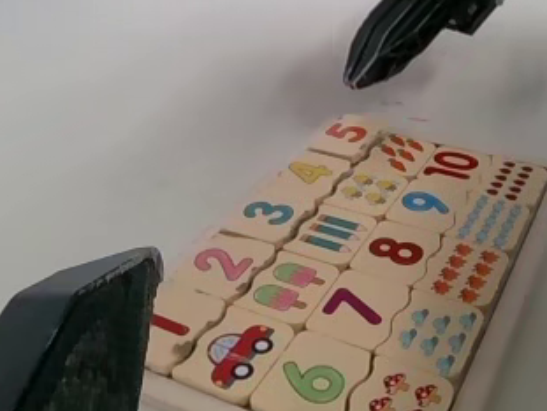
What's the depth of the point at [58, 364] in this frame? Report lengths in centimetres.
6.8 cm
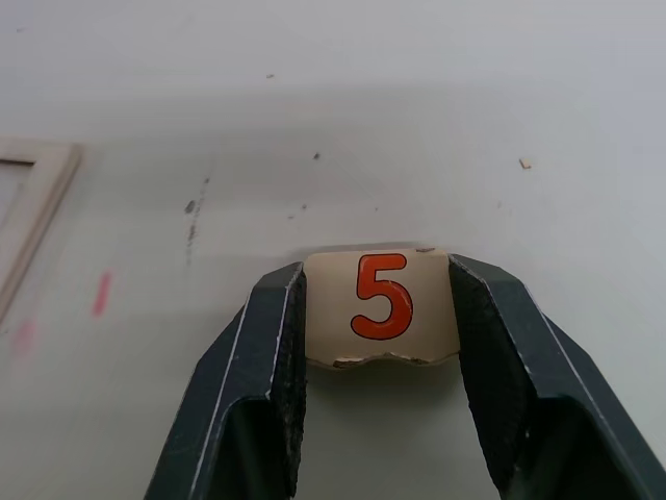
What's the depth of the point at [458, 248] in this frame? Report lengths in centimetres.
11.0 cm
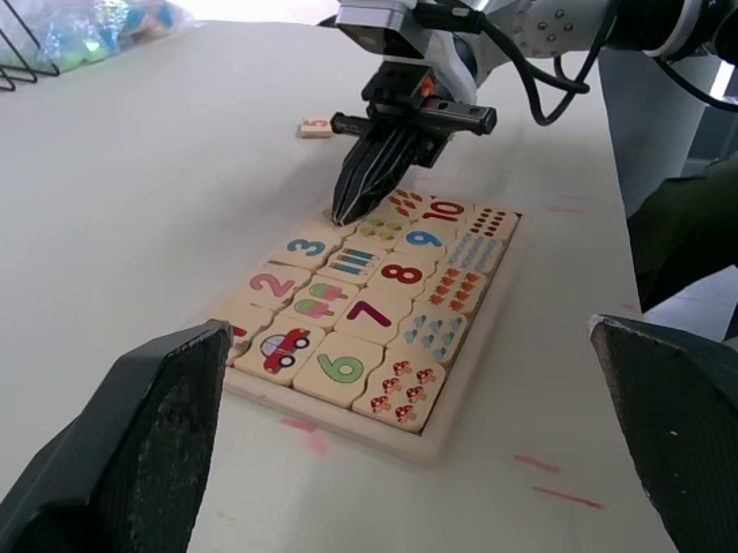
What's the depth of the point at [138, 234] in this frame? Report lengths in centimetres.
31.3 cm
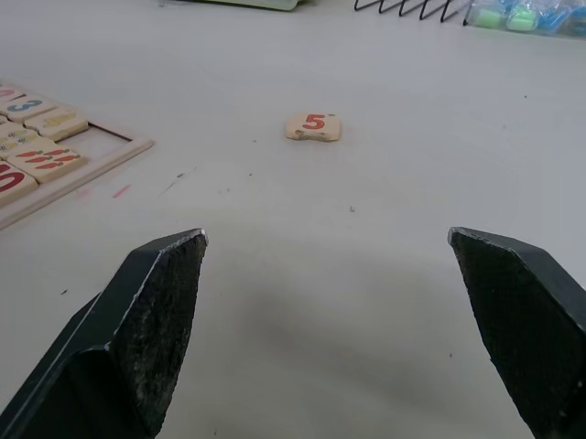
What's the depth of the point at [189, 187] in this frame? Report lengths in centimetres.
18.9 cm
